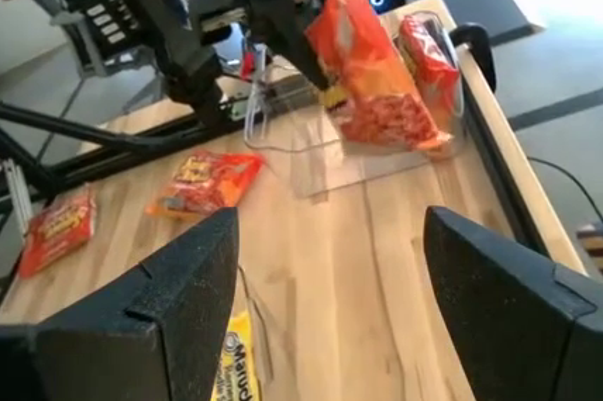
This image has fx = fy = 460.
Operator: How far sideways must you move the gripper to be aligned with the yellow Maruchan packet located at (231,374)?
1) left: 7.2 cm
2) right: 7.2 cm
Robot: 1)
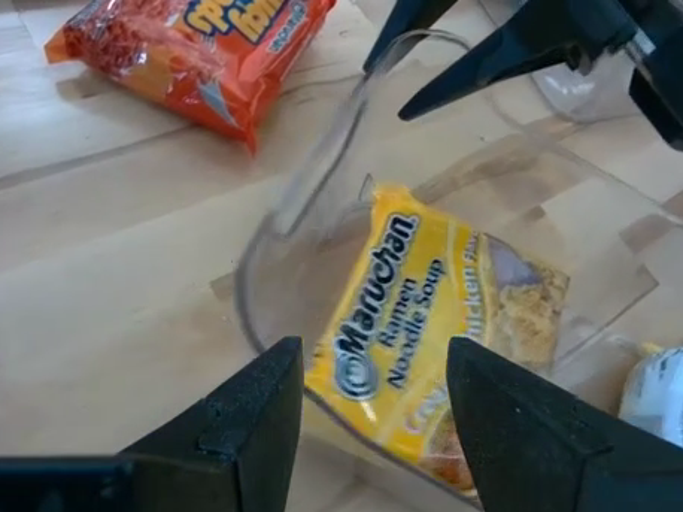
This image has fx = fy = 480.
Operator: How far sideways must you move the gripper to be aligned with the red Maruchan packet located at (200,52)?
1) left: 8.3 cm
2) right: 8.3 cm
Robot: 1)
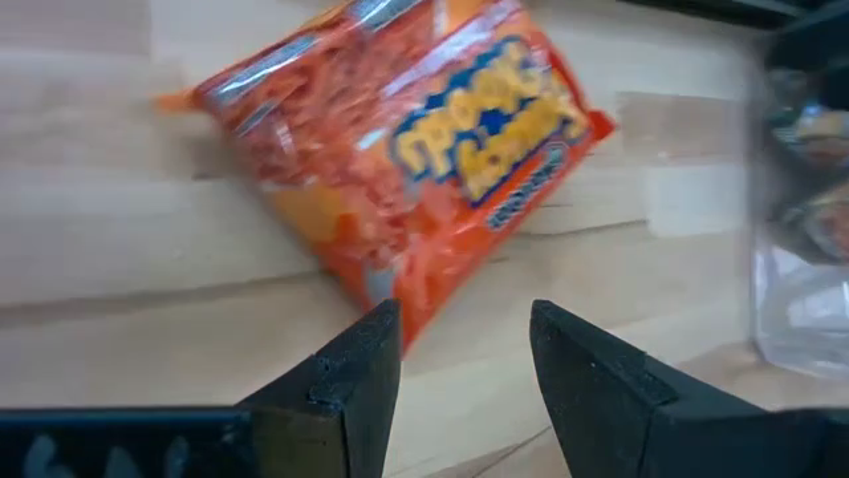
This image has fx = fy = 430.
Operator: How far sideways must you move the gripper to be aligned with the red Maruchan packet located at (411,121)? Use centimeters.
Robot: Left: 1.6 cm
